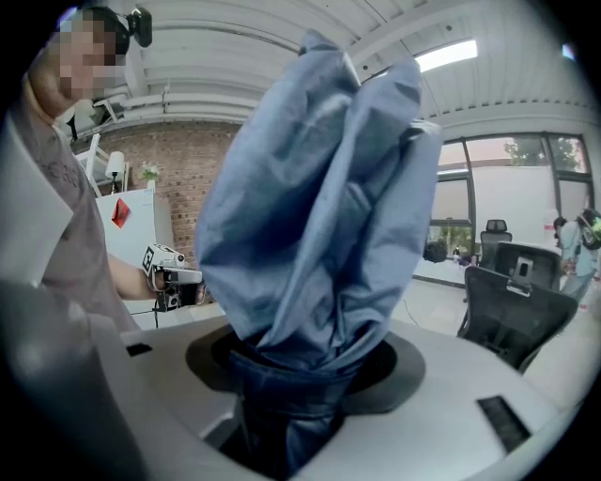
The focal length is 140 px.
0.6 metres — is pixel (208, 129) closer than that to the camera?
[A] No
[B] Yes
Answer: [A] No
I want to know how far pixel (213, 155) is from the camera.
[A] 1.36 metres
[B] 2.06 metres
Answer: [A] 1.36 metres
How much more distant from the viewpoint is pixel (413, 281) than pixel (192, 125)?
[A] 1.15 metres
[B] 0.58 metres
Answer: [A] 1.15 metres
